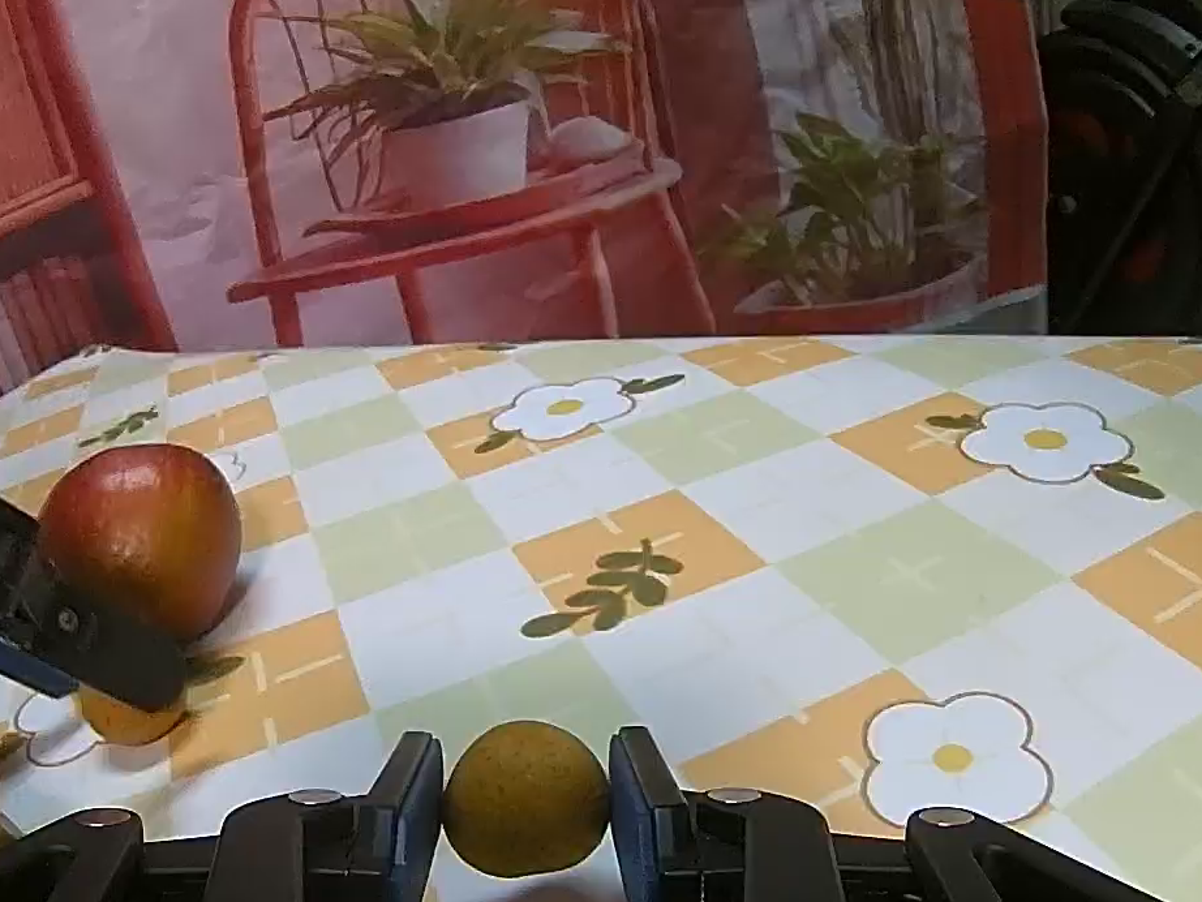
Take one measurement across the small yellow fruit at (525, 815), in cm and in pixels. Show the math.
Actual size ≈ 2.3 cm
Edge pixels: (525, 721), (525, 875)
Size in the image = 875 - 721 = 154 px
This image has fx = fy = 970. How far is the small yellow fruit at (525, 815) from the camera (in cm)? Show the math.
Distance = focal length · actual size / size in the image = 970 · 2.3 / 154 = 14.5 cm
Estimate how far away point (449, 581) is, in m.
0.290
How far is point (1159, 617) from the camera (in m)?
0.200
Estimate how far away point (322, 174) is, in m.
0.896
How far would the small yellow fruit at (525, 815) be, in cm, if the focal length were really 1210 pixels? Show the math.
Distance = focal length · actual size / size in the image = 1210 · 2.3 / 154 = 18.1 cm
